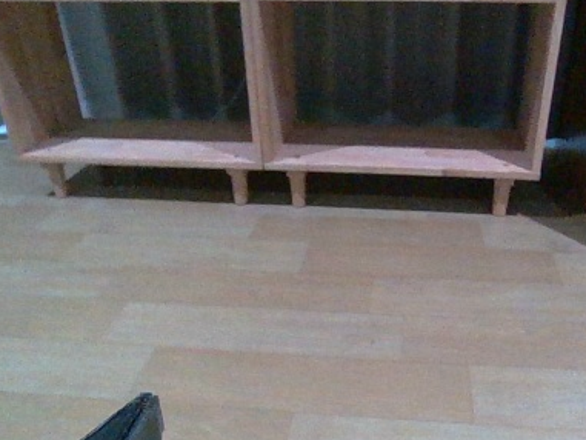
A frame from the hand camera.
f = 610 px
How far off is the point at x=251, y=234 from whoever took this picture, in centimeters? The depth is 128.9cm.
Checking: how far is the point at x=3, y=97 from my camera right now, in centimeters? I'd say 143.6cm.
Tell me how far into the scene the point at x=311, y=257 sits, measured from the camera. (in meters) The point at x=311, y=257 sits about 1.192m away.
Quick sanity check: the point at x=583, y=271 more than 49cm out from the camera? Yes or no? yes
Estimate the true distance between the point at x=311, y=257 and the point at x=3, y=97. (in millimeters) Best guess: 784mm.
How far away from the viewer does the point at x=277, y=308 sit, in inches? It's roughly 41.0in from the lens.
